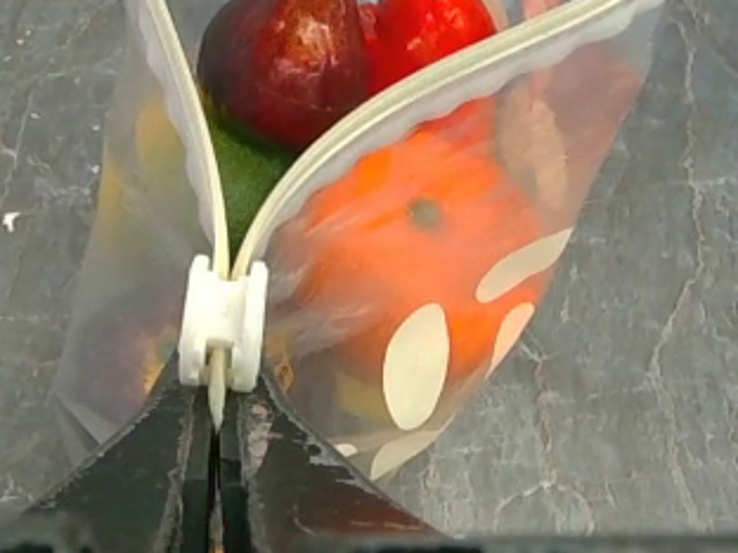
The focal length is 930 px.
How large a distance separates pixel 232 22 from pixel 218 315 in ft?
0.55

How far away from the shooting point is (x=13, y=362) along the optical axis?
1.176 feet

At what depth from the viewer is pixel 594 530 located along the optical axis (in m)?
0.35

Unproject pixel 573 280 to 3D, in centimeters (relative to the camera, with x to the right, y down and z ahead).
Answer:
(8.4, 0.1, 40.5)

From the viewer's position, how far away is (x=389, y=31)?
0.927 ft

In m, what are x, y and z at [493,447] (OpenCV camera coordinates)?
(0.045, 0.064, 0.360)

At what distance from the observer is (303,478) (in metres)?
0.09

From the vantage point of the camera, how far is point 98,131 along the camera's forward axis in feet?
1.41

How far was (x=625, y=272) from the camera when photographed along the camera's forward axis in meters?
0.41

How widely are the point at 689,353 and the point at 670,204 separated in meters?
0.08

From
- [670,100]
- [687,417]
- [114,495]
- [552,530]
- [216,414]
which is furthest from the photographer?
[670,100]

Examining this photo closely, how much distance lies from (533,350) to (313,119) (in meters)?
0.17

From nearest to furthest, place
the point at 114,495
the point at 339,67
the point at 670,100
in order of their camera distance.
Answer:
the point at 114,495 < the point at 339,67 < the point at 670,100

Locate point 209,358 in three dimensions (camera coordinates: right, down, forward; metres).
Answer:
(-0.022, 0.011, 0.123)

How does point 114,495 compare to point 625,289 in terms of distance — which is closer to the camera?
point 114,495

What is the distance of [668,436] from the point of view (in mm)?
371

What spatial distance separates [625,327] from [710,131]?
0.410 ft

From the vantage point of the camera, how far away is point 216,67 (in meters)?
0.26

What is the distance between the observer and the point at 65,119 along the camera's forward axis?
0.43 metres

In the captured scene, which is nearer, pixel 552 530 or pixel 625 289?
pixel 552 530

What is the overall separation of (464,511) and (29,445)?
164 mm

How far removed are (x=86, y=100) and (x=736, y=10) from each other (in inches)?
13.54
